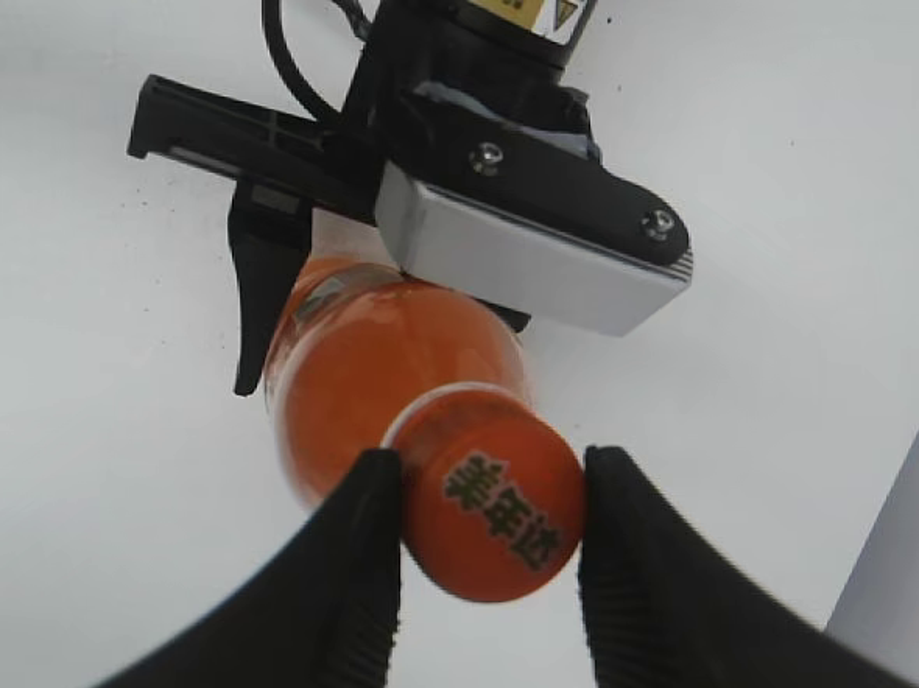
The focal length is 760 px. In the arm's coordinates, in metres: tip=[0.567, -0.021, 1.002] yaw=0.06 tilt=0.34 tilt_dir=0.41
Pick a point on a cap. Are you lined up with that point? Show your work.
Cap: pixel (494, 514)
Spot straight below the gripper: (494, 506)
Error right in the image ≈ -0.004 m
Error up in the image ≈ 0.005 m
Image right, in the arm's axes = (cos(yaw), sin(yaw)) = (cos(0.06), sin(0.06)) = (0.998, 0.060)
Image up, in the arm's axes = (-sin(yaw), cos(yaw)) = (-0.060, 0.998)
Move = error right * image right + error up * image up = -0.004 * (0.998, 0.060) + 0.005 * (-0.060, 0.998) = (-0.004, 0.005) m
Target = tip + move = (0.567, -0.021) + (-0.004, 0.005) = (0.563, -0.016) m
Distance to move = sqrt((-0.004)^2 + 0.005^2) = 0.006 m
Lined up (within 0.02 m)? 0.006 < 0.02, so yes
